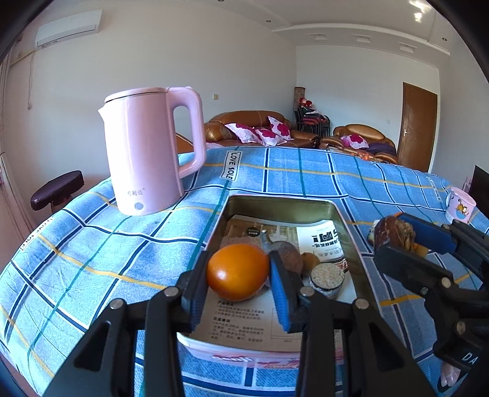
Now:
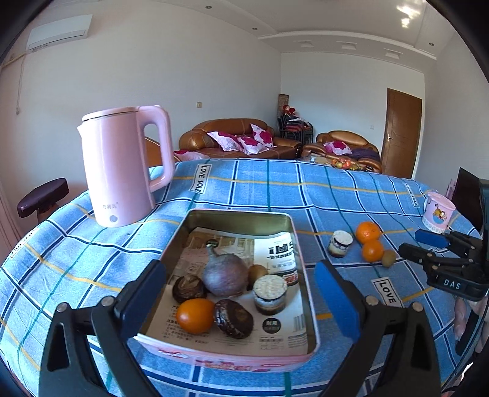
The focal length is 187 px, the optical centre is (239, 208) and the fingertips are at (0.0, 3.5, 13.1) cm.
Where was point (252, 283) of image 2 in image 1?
[308, 272]
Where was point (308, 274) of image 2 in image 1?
[365, 262]
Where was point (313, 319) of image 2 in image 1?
[378, 307]
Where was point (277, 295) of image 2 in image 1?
[336, 284]
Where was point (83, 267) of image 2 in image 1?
[105, 258]
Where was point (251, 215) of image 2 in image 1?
[293, 201]
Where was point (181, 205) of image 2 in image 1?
[213, 192]
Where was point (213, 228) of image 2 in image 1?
[252, 215]
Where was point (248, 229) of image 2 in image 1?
[289, 217]
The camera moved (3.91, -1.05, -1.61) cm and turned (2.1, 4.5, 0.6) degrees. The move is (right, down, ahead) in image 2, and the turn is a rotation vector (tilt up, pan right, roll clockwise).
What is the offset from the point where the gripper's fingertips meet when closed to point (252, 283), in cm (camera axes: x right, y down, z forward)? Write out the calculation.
Match in image 1: (308, 272)
Lens distortion: too large to triangulate
Estimated depth ≈ 19.0 cm
Right of the camera ≈ 1.5 cm
Down from the camera ≈ 8.0 cm
From the fingertips = (right, down, depth) − fingertips = (1.5, 8.0, 19.0) − (0.0, 3.5, 13.1) = (1.5, 4.5, 5.9) cm
Would closing now pinch that exact spot? no
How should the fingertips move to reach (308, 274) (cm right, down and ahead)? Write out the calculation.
Match in image 1: (365, 262)
Lens distortion: too large to triangulate
Estimated depth ≈ 21.6 cm
Right of the camera ≈ 8.8 cm
Down from the camera ≈ 8.4 cm
From the fingertips = (right, down, depth) − fingertips = (8.8, 8.4, 21.6) − (0.0, 3.5, 13.1) = (8.8, 4.9, 8.5) cm
Would closing now pinch that exact spot? no
